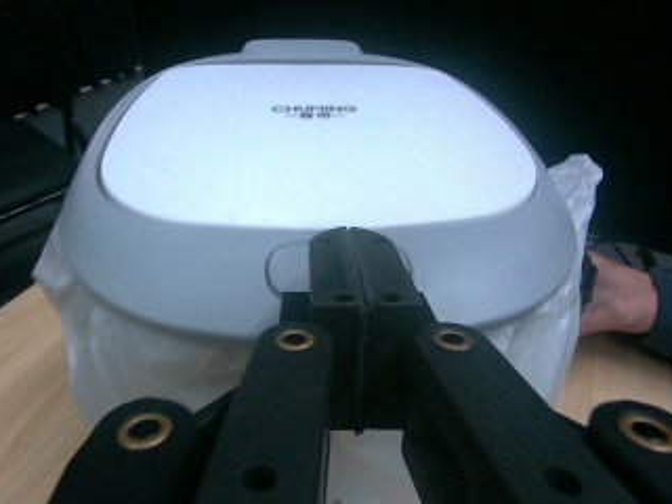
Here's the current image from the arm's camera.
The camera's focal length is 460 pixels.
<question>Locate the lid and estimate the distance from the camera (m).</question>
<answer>(316, 141), 0.18 metres</answer>
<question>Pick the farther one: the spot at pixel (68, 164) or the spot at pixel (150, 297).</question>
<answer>The spot at pixel (68, 164) is more distant.</answer>
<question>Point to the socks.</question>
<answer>The camera can't see the socks from here.</answer>
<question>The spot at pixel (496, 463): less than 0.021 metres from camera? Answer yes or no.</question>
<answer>no</answer>
